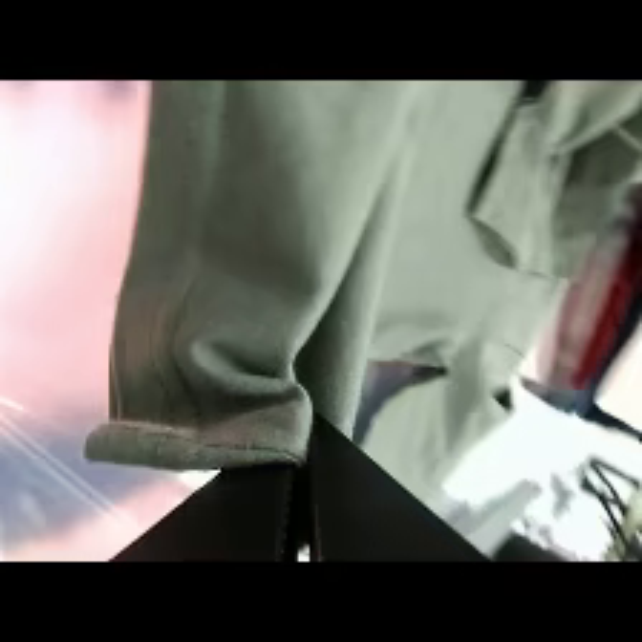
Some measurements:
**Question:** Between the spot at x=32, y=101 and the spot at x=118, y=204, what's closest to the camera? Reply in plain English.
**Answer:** Comparing the spot at x=32, y=101 and the spot at x=118, y=204, the smaller distance from the camera belongs to the spot at x=32, y=101.

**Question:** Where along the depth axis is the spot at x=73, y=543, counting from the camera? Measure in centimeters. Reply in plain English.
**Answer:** The spot at x=73, y=543 sits 27.6 cm from the camera.

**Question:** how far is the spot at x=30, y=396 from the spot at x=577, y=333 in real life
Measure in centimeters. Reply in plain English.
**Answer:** The distance separating the spot at x=577, y=333 and the spot at x=30, y=396 is roughly 65.8 cm.

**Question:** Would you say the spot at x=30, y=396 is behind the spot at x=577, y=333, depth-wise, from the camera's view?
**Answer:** No

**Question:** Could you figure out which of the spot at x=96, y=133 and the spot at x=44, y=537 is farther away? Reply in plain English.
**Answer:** From the camera's viewpoint, the farther of the spot at x=96, y=133 and the spot at x=44, y=537 is the spot at x=44, y=537.

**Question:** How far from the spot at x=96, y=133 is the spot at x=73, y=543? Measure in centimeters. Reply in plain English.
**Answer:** Between the spot at x=73, y=543 and the spot at x=96, y=133, the distance is 16.2 cm.

